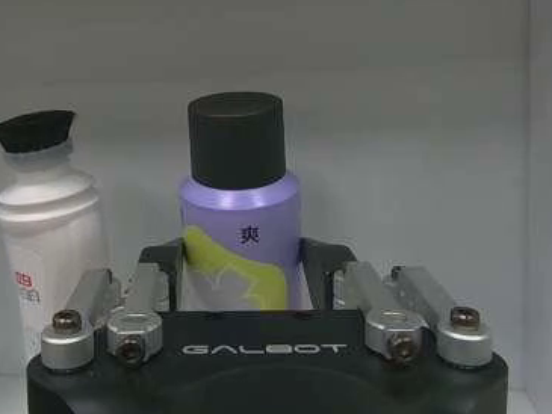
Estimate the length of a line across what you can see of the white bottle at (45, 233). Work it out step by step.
Actual size ≈ 3.6 cm
Endpoints: (4, 242), (102, 222)
Size in the image = sqrt((102 - 4)^2 + (242 - 222)^2) = 100 px
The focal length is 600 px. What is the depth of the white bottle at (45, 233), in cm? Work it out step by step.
Distance from the camera = focal length * actual size / size in the image = 600 * 3.6 / 100 = 21.6 cm
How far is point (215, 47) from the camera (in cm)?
25.9
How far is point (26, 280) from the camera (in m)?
0.217
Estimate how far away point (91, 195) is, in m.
0.222
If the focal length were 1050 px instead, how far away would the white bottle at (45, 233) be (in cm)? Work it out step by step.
Distance from the camera = focal length * actual size / size in the image = 1050 * 3.6 / 100 = 37.8 cm
